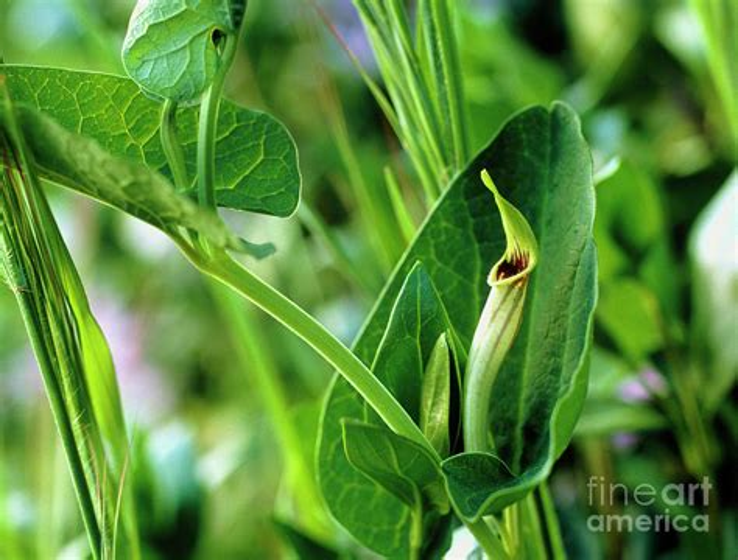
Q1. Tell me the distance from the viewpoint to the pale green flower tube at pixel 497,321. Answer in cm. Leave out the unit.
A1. 24.2

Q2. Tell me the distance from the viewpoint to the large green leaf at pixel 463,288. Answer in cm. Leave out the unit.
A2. 28.1

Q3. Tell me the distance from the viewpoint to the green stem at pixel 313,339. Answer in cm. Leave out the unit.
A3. 23.4

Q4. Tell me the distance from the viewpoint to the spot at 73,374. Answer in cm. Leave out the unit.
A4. 24.1

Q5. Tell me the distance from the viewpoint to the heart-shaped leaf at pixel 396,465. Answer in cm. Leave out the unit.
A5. 25.1

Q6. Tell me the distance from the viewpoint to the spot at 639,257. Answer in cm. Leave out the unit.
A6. 40.1

